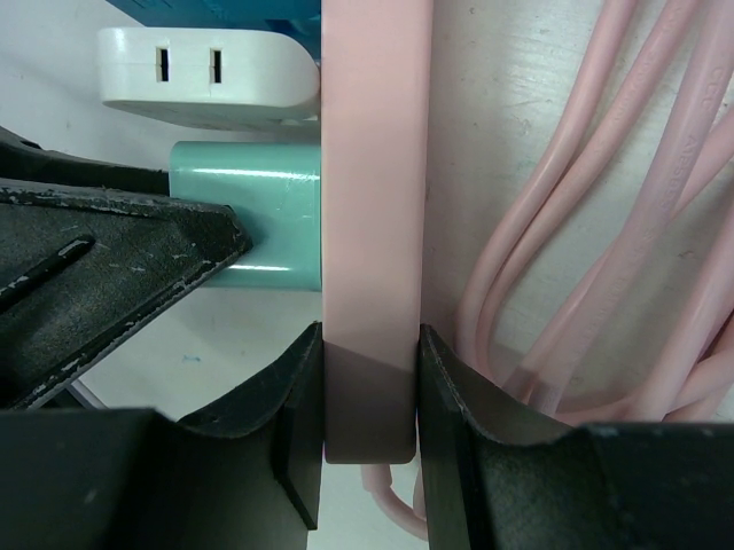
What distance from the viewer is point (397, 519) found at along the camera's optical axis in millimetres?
158

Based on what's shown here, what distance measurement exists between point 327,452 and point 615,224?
107 mm

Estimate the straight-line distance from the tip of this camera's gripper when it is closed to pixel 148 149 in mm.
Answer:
175

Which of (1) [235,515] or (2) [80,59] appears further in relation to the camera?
(2) [80,59]

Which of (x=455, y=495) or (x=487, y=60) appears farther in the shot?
(x=487, y=60)

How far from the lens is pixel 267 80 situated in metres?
0.106

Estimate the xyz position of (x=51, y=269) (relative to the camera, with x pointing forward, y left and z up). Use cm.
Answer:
(10.8, 7.9, 0.3)

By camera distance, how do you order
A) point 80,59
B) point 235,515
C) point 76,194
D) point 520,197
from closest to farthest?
point 235,515 < point 76,194 < point 520,197 < point 80,59

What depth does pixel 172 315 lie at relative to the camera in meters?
0.251

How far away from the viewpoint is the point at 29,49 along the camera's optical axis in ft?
0.956

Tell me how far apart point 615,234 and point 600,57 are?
49mm

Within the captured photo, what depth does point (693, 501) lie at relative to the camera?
0.030m

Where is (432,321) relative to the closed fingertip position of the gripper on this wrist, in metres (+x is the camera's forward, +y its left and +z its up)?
(0.015, -0.022, 0.004)

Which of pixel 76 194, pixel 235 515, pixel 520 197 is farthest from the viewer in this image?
pixel 520 197

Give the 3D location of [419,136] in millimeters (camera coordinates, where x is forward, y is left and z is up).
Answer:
(114, -11, 37)

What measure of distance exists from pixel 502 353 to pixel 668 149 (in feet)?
0.252

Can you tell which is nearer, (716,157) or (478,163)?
(716,157)

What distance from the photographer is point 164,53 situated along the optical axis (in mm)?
107

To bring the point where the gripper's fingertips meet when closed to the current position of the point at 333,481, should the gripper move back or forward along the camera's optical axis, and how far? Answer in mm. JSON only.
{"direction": "forward", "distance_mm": 55}

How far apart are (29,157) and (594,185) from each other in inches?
7.01

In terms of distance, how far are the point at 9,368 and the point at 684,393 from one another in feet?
0.583

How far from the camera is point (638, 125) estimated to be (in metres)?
0.123

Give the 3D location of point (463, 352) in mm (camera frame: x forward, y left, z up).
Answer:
(153, -30, -24)

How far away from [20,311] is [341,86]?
96 mm

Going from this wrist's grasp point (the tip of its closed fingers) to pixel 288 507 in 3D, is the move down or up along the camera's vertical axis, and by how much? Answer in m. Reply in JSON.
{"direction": "down", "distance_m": 0.024}

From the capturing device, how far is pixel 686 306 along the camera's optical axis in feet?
0.397

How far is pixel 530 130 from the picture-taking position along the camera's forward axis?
0.137 m
